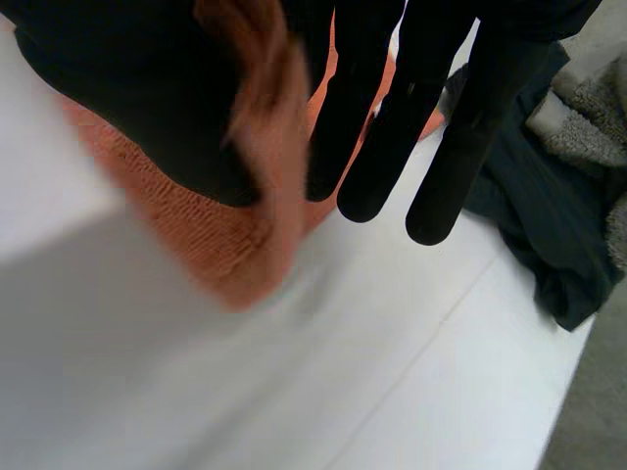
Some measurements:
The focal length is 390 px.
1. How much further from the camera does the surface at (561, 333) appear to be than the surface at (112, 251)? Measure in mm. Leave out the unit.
159
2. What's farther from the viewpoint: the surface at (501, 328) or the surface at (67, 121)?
surface at (501, 328)
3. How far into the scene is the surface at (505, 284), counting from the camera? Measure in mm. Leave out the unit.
316
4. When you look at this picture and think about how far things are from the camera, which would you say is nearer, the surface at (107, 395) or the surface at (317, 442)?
surface at (107, 395)
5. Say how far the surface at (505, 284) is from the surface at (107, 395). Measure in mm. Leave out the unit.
291
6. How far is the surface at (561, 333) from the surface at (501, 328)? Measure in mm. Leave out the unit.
83
